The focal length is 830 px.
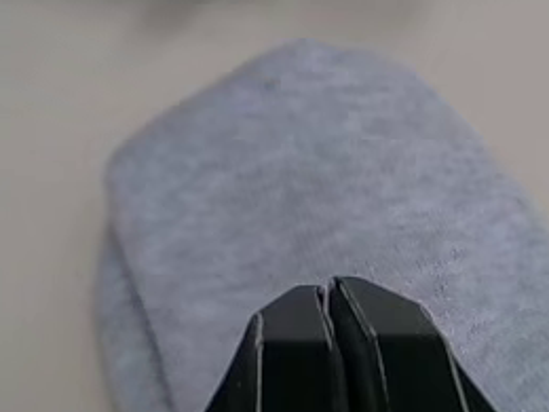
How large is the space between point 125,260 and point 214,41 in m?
0.076

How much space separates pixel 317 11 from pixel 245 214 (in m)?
0.084

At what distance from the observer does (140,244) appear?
0.161m

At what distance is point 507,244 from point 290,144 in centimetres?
4.8

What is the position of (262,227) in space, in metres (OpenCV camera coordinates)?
(-0.002, 0.004, 0.157)

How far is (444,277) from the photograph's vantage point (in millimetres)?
145

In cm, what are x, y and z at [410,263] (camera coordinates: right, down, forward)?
(2.4, 1.0, 14.7)

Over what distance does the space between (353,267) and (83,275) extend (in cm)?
5.6

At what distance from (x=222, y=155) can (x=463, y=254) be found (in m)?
0.054

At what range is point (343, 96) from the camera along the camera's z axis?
179mm

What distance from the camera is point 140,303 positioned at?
0.519ft

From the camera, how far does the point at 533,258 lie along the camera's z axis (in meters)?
0.148

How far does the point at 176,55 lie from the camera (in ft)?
0.705

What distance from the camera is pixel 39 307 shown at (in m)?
0.163

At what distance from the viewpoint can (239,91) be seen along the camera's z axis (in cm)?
18.5

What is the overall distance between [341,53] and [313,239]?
6.0 cm

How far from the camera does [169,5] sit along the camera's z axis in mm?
233

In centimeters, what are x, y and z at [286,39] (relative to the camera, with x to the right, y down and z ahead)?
(0.3, -4.3, 21.5)
